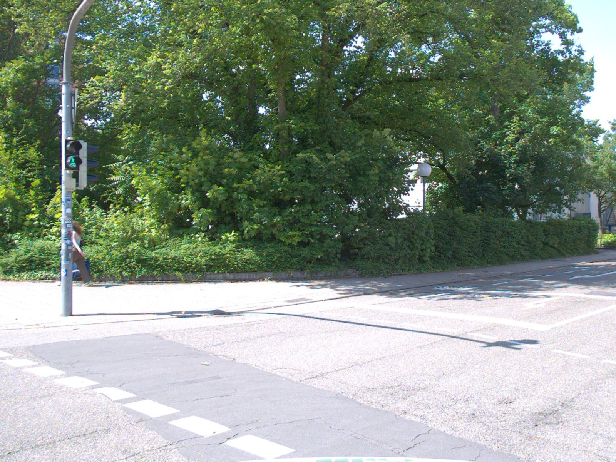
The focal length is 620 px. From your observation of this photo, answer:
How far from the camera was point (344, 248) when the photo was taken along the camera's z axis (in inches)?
827

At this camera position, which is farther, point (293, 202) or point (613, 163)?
point (613, 163)

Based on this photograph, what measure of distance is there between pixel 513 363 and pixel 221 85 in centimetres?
1553

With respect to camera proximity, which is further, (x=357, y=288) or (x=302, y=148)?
(x=302, y=148)

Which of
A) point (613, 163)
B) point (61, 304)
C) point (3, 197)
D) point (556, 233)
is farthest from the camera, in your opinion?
point (613, 163)

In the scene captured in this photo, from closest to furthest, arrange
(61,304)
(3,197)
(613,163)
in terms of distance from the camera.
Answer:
(61,304) < (3,197) < (613,163)

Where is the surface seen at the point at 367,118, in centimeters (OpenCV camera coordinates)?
(221, -395, 2288)

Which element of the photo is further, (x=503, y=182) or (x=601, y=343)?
(x=503, y=182)

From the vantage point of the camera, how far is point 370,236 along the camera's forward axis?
20.2 meters

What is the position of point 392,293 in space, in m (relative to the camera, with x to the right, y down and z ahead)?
(2.14, 1.51, 15.72)

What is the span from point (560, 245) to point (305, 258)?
18941mm

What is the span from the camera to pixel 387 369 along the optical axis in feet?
22.8

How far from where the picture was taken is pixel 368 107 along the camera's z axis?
22.0m

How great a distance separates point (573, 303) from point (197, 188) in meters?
11.0

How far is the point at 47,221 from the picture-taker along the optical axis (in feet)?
61.0

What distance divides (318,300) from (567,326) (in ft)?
20.4

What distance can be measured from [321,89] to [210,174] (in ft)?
15.0

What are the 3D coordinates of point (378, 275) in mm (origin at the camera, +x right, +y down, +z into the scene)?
(2280, 1364, 20103)

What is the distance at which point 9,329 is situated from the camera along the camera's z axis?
10511mm

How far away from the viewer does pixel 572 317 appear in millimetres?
10535

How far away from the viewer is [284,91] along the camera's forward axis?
19999 millimetres

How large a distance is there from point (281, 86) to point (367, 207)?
15.7 ft

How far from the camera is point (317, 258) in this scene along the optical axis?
2004cm
